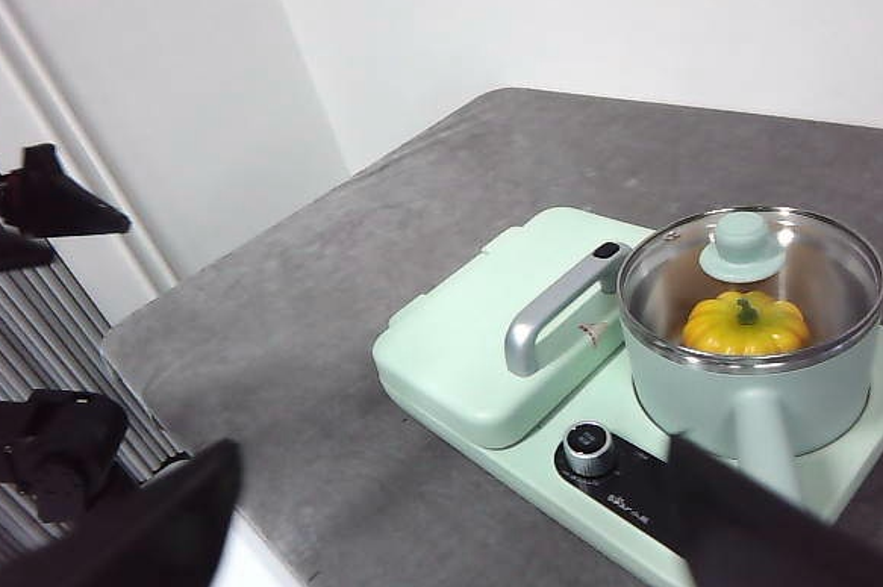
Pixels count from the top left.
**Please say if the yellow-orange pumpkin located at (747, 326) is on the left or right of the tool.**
right

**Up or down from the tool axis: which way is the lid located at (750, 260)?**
down

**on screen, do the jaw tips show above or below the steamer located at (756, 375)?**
Below.

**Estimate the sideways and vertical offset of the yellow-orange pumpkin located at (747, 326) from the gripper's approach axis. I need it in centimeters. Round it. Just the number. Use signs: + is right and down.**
[20, 11]

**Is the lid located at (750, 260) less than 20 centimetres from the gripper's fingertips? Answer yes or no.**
No.

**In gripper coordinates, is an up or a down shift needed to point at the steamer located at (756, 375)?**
down

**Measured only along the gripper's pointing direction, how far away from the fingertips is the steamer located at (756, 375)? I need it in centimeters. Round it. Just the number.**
25

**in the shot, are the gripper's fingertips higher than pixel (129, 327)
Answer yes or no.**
No.

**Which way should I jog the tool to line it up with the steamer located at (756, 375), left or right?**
right

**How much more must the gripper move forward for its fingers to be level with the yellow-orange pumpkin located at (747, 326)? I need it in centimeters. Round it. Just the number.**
32

